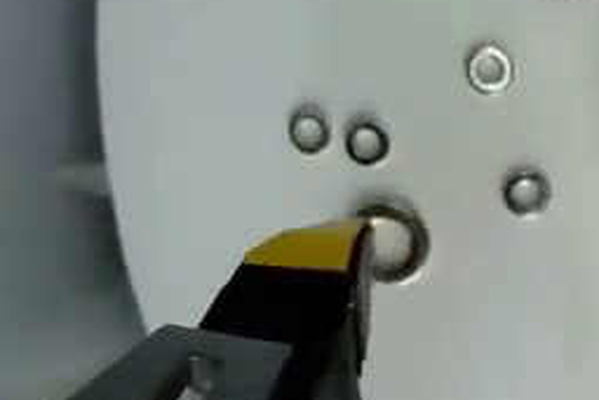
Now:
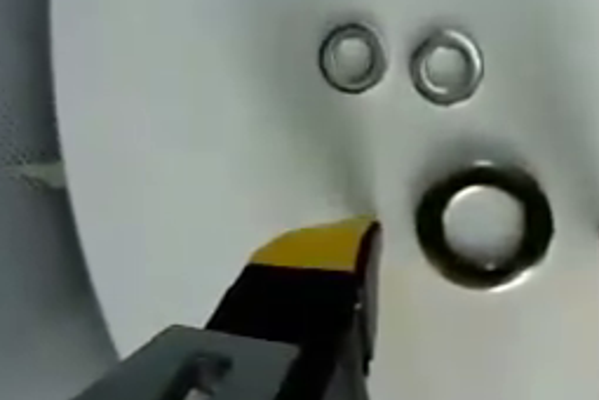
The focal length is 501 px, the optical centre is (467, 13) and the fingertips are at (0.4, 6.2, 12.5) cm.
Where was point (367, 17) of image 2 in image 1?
[317, 106]
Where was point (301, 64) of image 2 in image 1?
[276, 134]
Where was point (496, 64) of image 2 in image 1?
[398, 142]
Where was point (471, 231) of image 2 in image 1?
[379, 246]
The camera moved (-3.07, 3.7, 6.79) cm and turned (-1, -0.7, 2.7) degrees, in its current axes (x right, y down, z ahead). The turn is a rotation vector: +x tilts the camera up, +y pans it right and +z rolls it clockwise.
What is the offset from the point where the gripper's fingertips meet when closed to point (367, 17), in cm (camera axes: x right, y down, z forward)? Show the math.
Match in image 1: (317, 106)
Lens distortion: too large to triangulate
Depth by eye ≈ 13.4 cm
Right of the camera = (x − centre x) × depth ÷ focal length = (367 − 467) × 13.4 ÷ 501 = -2.7 cm
Down from the camera = (y − centre y) × depth ÷ focal length = (17 − 13) × 13.4 ÷ 501 = 0.1 cm
From the fingertips = (right, down, depth) − fingertips = (-2.7, 0.1, 13.4) − (0.4, 6.2, 12.5) = (-3.1, -6.1, 0.9) cm
Between the fingers? no
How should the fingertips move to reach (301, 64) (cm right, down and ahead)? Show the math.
Match in image 1: (276, 134)
Lens distortion: too large to triangulate
Depth by eye ≈ 13.2 cm
Right of the camera ≈ -4.6 cm
Down from the camera ≈ 1.4 cm
From the fingertips = (right, down, depth) − fingertips = (-4.6, 1.4, 13.2) − (0.4, 6.2, 12.5) = (-5.0, -4.8, 0.7) cm
Between the fingers? no
